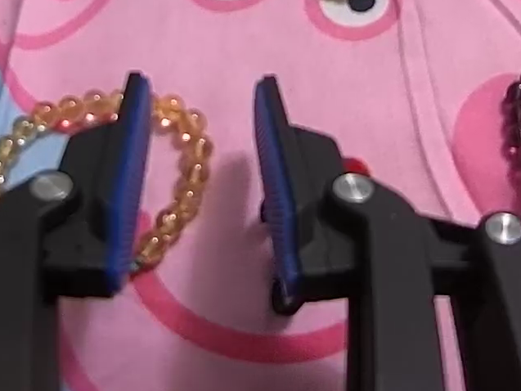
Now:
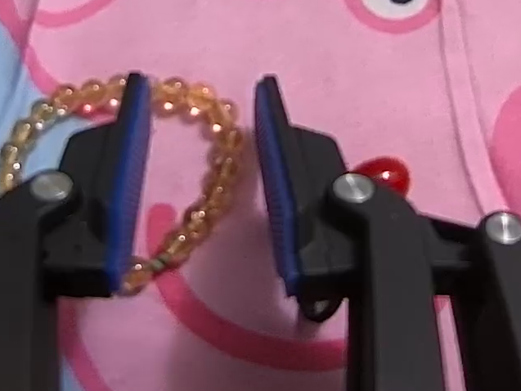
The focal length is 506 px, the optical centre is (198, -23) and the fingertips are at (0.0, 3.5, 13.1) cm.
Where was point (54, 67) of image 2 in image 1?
[33, 86]
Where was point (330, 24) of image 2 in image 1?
[293, 35]
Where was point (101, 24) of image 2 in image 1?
[77, 45]
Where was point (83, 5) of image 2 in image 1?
[60, 27]
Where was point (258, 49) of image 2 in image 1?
[226, 62]
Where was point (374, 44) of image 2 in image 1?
[335, 53]
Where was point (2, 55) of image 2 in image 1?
out of view
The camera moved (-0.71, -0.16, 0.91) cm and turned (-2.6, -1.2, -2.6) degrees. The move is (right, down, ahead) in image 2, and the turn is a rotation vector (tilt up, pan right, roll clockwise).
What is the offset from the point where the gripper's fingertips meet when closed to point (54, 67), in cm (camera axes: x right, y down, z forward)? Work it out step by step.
Match in image 1: (33, 86)
Lens distortion: too large to triangulate
Depth by eye ≈ 14.7 cm
Right of the camera ≈ -4.4 cm
Down from the camera ≈ 2.7 cm
Offset = (right, down, depth) − fingertips = (-4.4, 2.7, 14.7) − (0.0, 3.5, 13.1) = (-4.4, -0.8, 1.6) cm
Between the fingers? no
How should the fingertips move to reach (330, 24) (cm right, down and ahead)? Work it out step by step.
Match in image 1: (293, 35)
Lens distortion: small
Corrected for the turn = (293, 35) rotated by (2.6, 1.2, 2.6) degrees = (301, 17)
Shift in x = 301 − 330 = -29 px
Pixels from centre = 301 − 198 = 103 px
Depth = (focal length × move right − pixels from centre × move ahead) / shift = (506 × (-0.71) − 103 × 0.91) / (-29) = (-359.26 − 93.73) / (-29) = -452.99 / (-29) = 15.6 cm
Right of the camera = (x − centre x) × depth / focal length = (330 − 198) × 15.6 / 506 = 4.1 cm
Down from the camera = (y − centre y) × depth / focal length = (24 − (-23)) × 15.6 / 506 = 1.4 cm
Offset = (right, down, depth) − fingertips = (4.1, 1.4, 15.6) − (0.0, 3.5, 13.1) = (4.1, -2.1, 2.5) cm
Between the fingers? no
